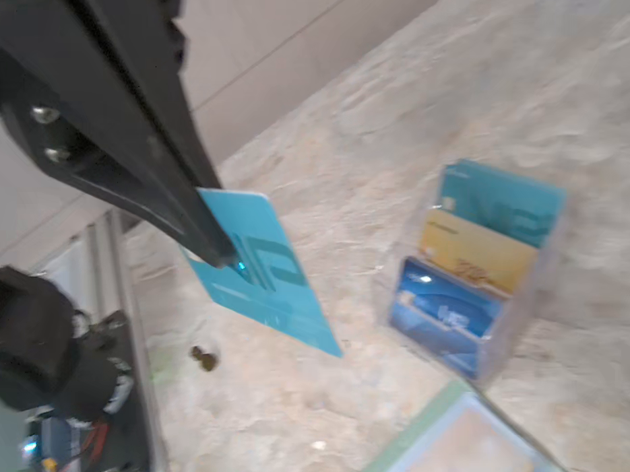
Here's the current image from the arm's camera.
Guess how far the spot at pixel (183,463) is from the lens.
Options: 37 cm | 19 cm
37 cm
How far does the camera sit from the teal card seen at (269,277)?
Options: 32 cm | 15 cm
15 cm
Pick the farther one: the spot at pixel (403,344) or the spot at pixel (69,17).
Options: the spot at pixel (403,344) | the spot at pixel (69,17)
the spot at pixel (403,344)
The spot at pixel (449,179) nearer to the lens than the spot at pixel (453,445)?
Options: No | Yes
No
Which has the larger depth value, the spot at pixel (346,417) or the spot at pixel (201,400)?
Options: the spot at pixel (201,400) | the spot at pixel (346,417)
the spot at pixel (201,400)
Estimate how far the spot at pixel (201,400) lies from the teal card seen at (269,277) in the physical scene.
Options: 31 cm | 17 cm
31 cm
How far is the spot at pixel (69,17) away from the spot at pixel (346,417)?
Options: 14 cm | 7 cm | 29 cm
29 cm
How distant is the spot at pixel (183,463) from the spot at pixel (453,445)?
Options: 42 cm | 23 cm
23 cm
